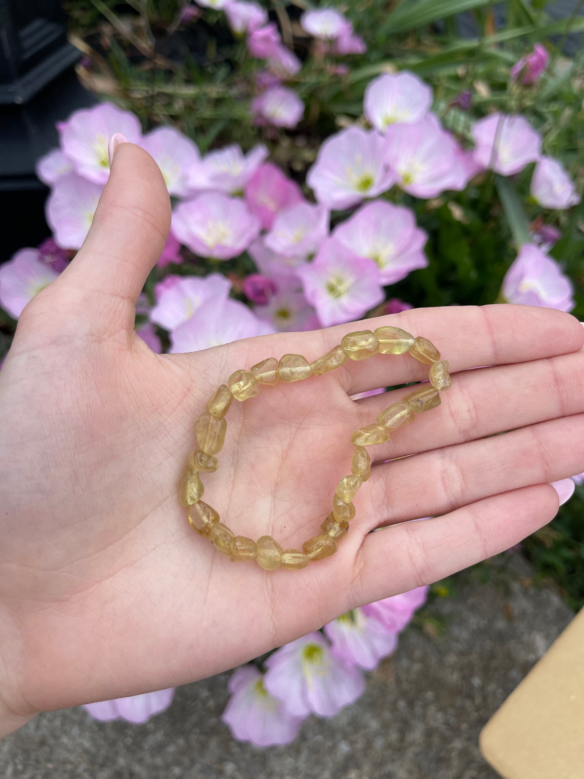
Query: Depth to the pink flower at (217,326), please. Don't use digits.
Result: Forty-five centimetres
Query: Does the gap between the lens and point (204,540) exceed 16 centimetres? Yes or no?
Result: Yes
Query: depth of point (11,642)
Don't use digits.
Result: Thirty-nine centimetres
